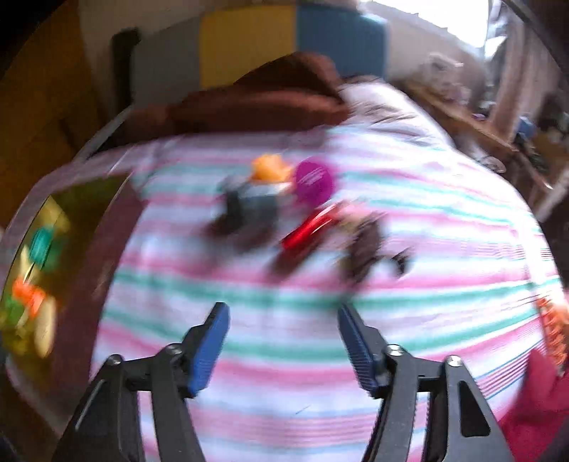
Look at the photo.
Prompt: width of the purple cap at x=315, y=183?
Response: 46 mm

Prompt: Which is nearer in depth, the striped cloth at x=283, y=395 or the purple cap at x=315, y=183?
Response: the striped cloth

